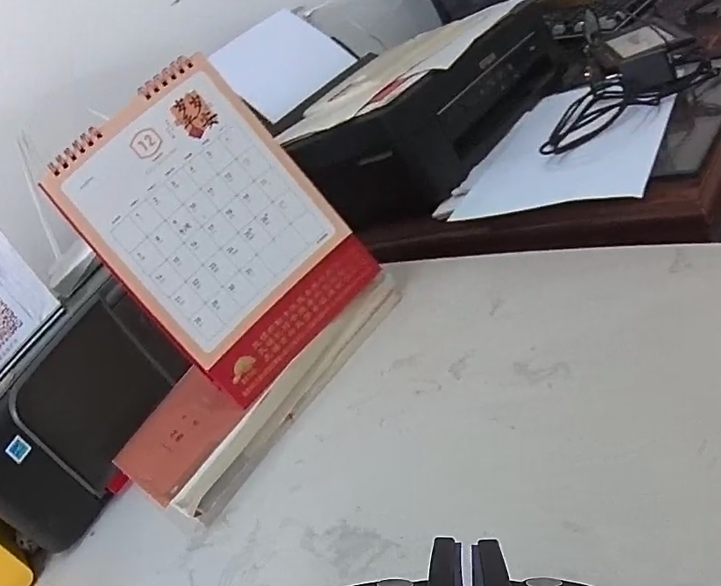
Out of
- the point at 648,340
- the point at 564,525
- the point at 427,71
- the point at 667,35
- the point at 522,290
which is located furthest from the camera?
the point at 667,35

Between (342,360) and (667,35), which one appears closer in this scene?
(342,360)

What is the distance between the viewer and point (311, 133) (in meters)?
0.802

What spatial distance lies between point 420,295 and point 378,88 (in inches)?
13.00

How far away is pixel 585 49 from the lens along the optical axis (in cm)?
96.9

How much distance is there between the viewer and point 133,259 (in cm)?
49.4

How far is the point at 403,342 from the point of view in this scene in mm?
527

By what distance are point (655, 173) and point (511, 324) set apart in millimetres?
231

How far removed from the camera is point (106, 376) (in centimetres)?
61.6

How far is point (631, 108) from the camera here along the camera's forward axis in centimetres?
68.1

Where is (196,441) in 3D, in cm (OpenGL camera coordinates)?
(-14.1, -12.1, -53.4)

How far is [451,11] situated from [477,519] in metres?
1.106

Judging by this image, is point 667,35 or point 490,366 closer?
point 490,366

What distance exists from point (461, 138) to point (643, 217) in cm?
30.1

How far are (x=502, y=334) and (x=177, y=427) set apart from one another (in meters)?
0.311

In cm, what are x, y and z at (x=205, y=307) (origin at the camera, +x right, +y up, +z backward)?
(-12.4, -0.9, -51.5)

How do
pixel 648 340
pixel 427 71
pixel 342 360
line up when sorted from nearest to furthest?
pixel 648 340 < pixel 342 360 < pixel 427 71

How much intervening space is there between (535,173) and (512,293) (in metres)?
0.236

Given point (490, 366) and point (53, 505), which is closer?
point (490, 366)

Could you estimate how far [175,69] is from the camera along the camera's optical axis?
0.505 metres

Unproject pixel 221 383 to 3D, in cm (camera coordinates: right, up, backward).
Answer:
(-11.4, -7.0, -51.9)

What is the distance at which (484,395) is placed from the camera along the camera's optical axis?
40.9 centimetres

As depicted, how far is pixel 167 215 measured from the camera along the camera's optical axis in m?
0.503
